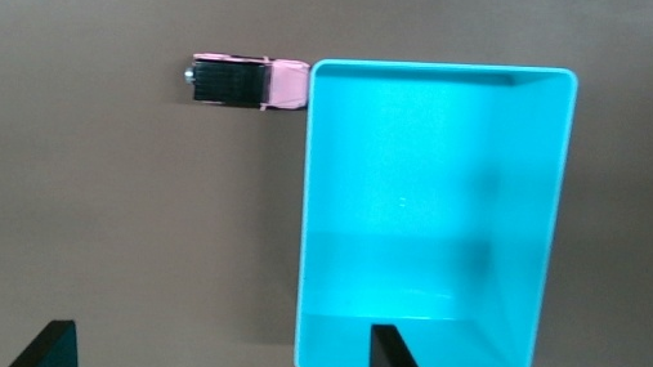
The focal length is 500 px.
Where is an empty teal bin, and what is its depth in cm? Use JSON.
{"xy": [425, 214], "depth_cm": 57.9}
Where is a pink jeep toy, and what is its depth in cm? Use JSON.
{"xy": [245, 83], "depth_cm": 51.6}
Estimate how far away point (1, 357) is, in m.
0.640
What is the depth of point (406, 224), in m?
0.583
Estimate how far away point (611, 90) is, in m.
0.540
